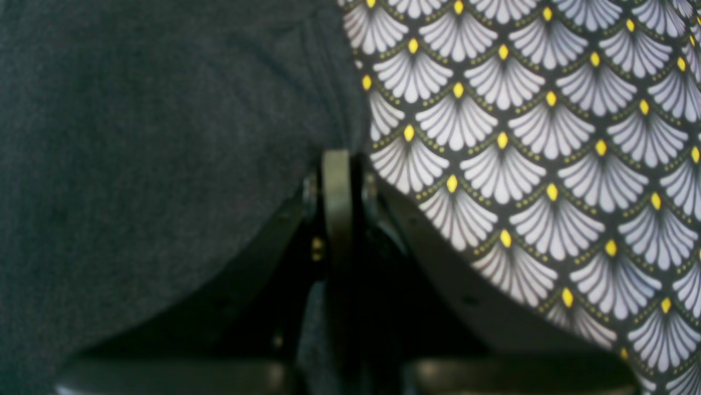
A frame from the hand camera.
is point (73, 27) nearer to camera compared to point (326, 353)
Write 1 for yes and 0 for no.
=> 0
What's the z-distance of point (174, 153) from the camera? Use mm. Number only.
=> 117
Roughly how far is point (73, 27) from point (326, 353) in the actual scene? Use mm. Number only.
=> 172
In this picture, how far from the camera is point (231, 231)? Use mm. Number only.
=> 112
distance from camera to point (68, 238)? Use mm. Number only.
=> 111
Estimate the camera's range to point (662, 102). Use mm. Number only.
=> 121
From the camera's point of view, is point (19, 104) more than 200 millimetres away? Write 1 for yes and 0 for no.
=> 0
